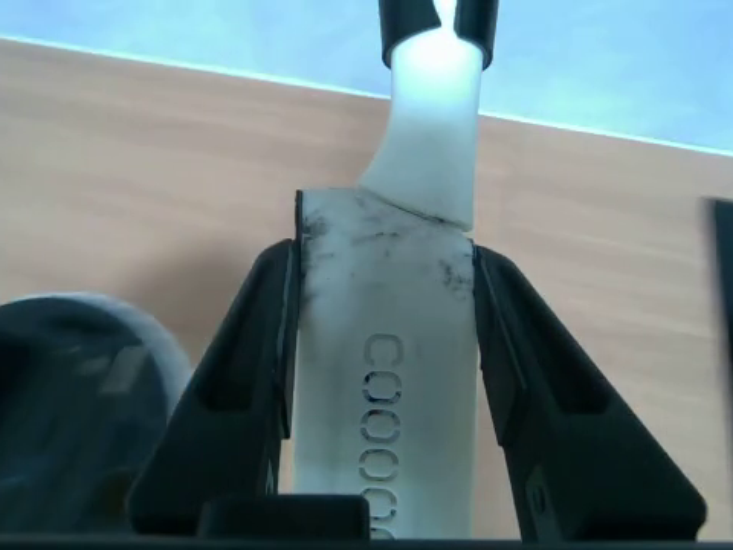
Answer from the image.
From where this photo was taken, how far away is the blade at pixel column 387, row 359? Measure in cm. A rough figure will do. 12 centimeters
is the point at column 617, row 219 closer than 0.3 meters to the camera No
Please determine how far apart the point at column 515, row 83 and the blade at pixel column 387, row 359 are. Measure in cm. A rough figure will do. 55 centimeters
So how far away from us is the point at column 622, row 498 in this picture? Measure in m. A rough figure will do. 0.07 meters
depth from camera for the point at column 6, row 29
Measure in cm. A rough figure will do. 71 centimeters
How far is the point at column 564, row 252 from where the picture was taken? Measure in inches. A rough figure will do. 21 inches
